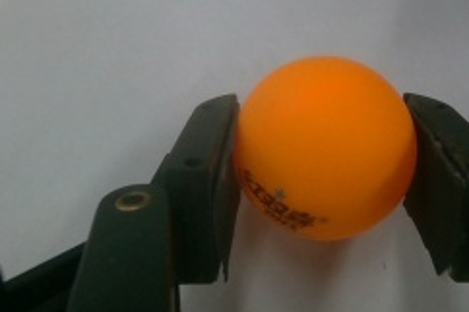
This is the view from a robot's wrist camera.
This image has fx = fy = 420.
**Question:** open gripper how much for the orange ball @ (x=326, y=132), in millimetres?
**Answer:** Roughly 32 mm

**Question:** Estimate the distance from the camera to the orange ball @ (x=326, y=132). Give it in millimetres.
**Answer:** Roughly 67 mm

